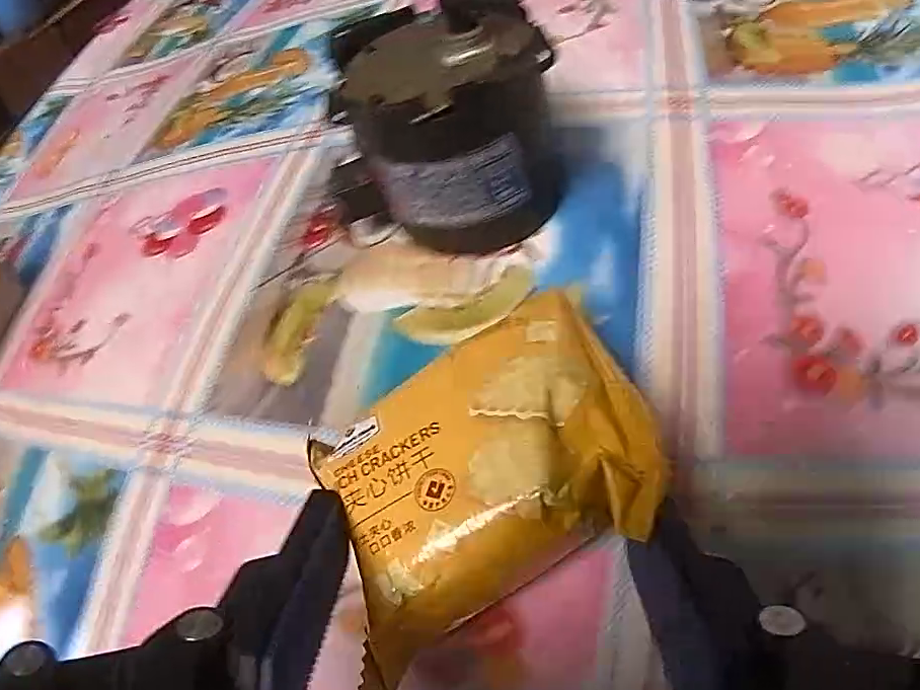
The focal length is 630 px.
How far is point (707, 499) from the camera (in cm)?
12.8
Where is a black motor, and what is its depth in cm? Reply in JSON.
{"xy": [458, 151], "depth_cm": 15.5}
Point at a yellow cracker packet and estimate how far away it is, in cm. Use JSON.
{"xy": [499, 455], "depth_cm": 11.0}
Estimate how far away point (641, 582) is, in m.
0.10
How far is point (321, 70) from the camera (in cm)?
29.5
